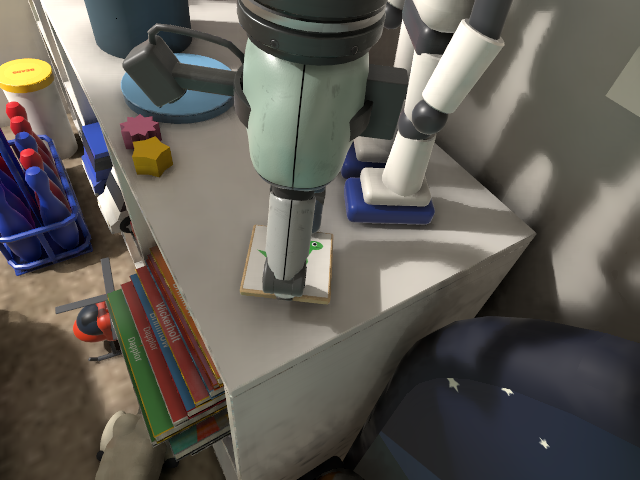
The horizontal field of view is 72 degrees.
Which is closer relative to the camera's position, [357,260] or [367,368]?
[357,260]

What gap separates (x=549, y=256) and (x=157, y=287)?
1.489 ft

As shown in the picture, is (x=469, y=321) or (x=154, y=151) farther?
(x=154, y=151)

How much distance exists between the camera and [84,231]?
104.4 centimetres

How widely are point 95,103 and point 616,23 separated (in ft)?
1.482

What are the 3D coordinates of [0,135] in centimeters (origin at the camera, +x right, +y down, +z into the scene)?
(-69.6, -22.8, 95.6)

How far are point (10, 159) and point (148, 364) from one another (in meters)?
0.697

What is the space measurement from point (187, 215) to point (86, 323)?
0.606 m

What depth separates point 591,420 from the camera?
0.751 feet

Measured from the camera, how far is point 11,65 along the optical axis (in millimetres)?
1100

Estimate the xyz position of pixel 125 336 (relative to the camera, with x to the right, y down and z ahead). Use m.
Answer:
(-0.239, 0.118, 0.538)

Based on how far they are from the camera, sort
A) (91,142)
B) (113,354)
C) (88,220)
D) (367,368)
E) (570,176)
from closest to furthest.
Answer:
(570,176), (367,368), (91,142), (113,354), (88,220)

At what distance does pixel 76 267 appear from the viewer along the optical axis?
1.028m

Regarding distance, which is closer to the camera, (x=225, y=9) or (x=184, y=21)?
(x=184, y=21)

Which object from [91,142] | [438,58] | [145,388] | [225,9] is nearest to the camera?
[438,58]

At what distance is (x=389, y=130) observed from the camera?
0.213 meters

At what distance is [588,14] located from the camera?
31.0 cm

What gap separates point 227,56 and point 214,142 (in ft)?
0.543

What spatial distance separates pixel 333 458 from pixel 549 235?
0.444 meters

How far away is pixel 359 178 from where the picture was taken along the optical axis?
384 millimetres

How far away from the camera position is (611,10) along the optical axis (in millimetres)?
297

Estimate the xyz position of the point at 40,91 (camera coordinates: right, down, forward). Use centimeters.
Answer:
(-69.5, -36.9, 109.1)

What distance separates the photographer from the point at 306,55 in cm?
16.3
